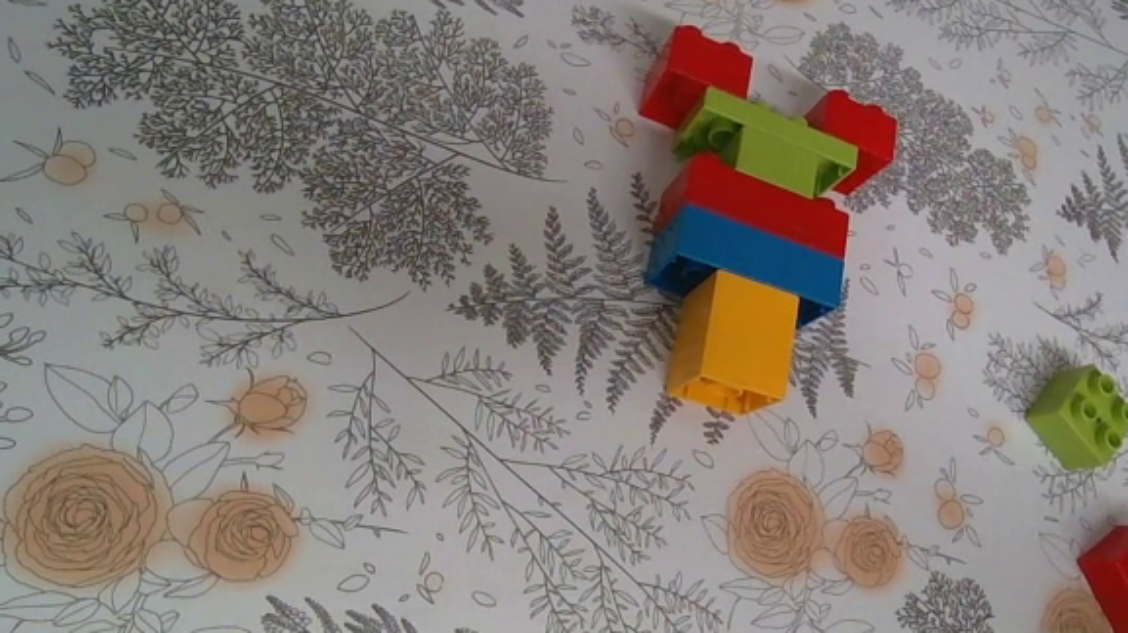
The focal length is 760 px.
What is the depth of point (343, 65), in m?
0.261
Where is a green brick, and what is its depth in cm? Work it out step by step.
Pixel: (1085, 417)
Edge pixels: (1045, 380), (1117, 452)
Apparent size = √((1117 − 1045)² + (452 − 380)²) = 102 px
Real size ≈ 4.0 cm
Depth = focal length × real size / apparent size = 760 × 4.0 / 102 = 29.8 cm
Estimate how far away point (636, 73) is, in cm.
29.9
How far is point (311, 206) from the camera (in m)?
0.248
